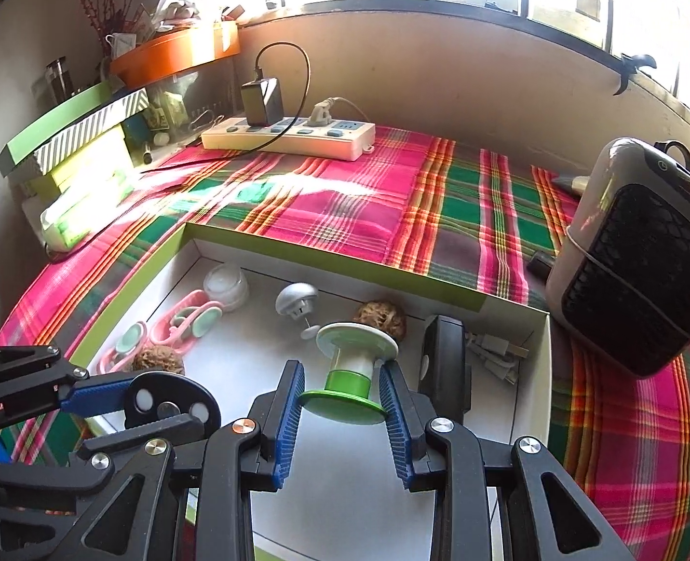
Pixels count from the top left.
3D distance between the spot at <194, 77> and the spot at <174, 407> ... 0.56 m.
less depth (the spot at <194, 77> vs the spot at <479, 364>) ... The spot at <479, 364>.
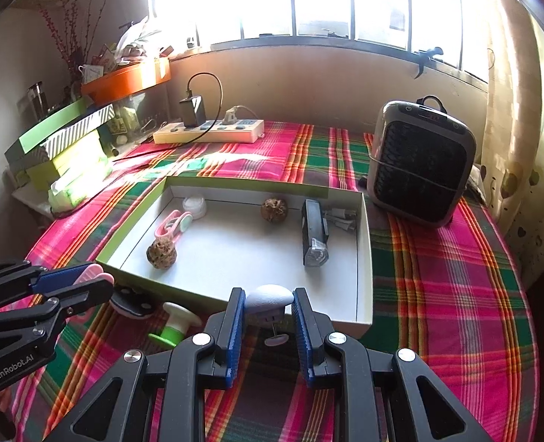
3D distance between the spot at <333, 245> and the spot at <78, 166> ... 0.47 m.
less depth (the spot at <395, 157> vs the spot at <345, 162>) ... The spot at <395, 157>.
